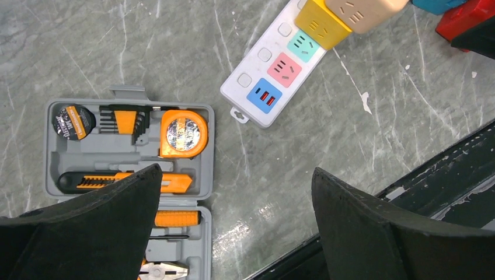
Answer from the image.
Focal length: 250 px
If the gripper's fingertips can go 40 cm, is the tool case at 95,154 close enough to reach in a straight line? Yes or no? Yes.
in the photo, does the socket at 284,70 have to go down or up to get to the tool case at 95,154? Down.
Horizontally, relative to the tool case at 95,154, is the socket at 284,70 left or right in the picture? Right.
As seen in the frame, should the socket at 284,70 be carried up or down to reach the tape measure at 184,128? Down.
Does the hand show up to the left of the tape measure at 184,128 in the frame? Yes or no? No.
